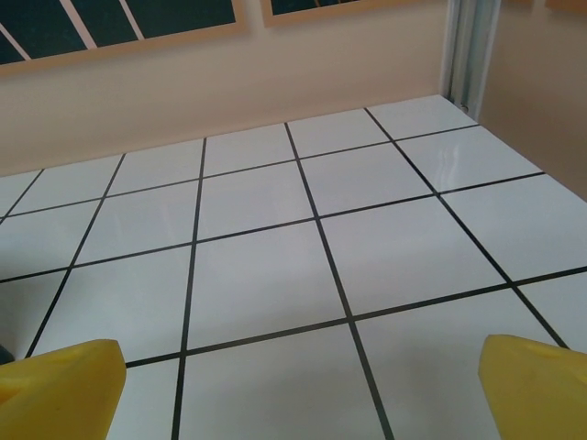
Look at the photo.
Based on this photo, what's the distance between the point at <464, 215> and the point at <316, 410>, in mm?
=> About 179 millimeters apart.
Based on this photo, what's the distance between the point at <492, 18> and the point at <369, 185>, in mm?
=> About 267 millimeters apart.
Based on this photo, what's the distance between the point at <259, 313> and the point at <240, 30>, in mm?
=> About 337 millimeters apart.
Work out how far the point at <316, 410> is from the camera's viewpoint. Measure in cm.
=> Close to 17.6 centimeters.
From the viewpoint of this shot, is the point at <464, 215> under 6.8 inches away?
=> no
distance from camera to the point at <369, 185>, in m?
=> It's about 0.318 meters away.
